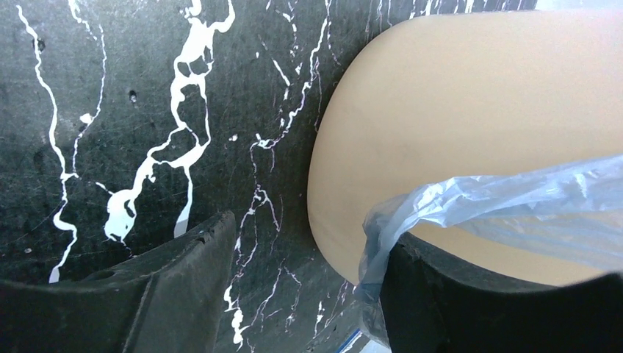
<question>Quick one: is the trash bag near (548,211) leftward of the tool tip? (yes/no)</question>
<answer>no</answer>
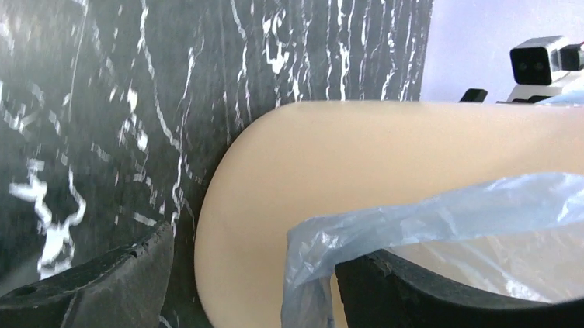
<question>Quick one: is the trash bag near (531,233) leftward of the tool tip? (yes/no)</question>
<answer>no</answer>
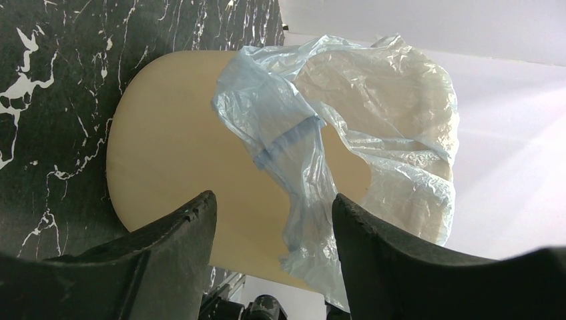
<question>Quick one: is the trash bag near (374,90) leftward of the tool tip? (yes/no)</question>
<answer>no</answer>
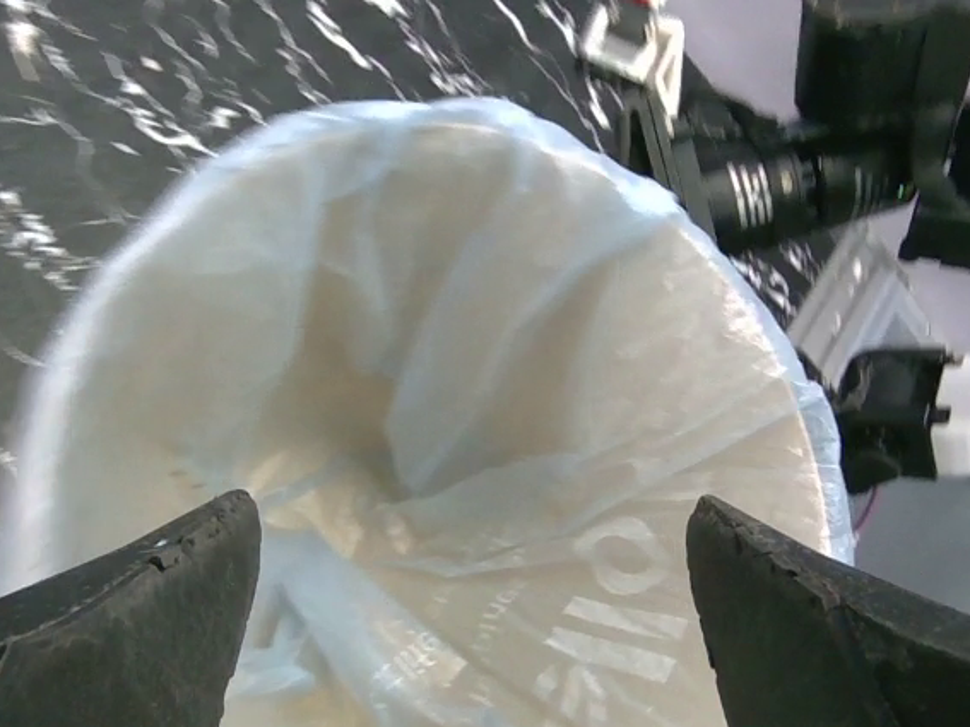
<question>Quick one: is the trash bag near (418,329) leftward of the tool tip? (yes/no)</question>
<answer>yes</answer>
